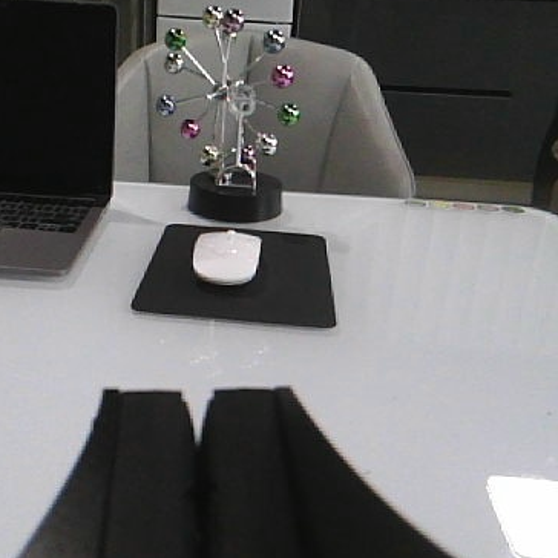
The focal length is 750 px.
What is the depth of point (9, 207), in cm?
81.1
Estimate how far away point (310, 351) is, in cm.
56.0
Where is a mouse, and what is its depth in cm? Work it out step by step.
Position in the image: (226, 255)
Endpoints: (193, 257), (258, 257)
Span in pixels = 258 − 193 = 65 px
True span ≈ 5.6 cm
Distance = focal length × true span / span in pixels = 750 × 5.6 / 65 = 64.6 cm
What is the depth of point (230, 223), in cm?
81.6
